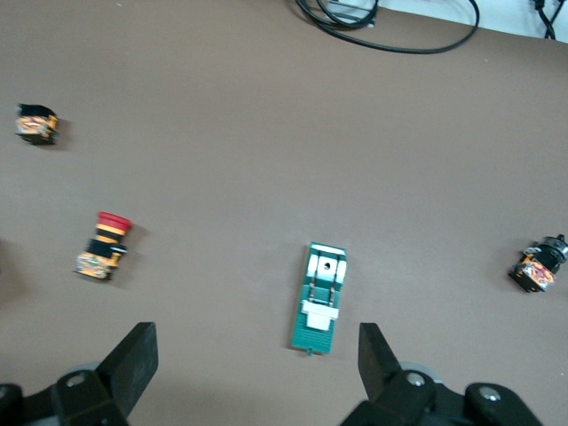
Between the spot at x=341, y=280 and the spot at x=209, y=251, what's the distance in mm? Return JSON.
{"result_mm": 163}
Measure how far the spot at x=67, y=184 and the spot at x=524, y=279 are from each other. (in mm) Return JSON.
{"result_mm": 578}
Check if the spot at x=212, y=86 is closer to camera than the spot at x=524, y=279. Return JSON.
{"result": false}
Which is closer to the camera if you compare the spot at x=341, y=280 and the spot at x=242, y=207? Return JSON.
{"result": "spot at x=341, y=280"}
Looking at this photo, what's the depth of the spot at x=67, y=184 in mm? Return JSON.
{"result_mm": 435}
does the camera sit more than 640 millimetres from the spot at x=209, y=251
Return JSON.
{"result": false}
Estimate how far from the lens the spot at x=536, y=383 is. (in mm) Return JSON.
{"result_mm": 395}
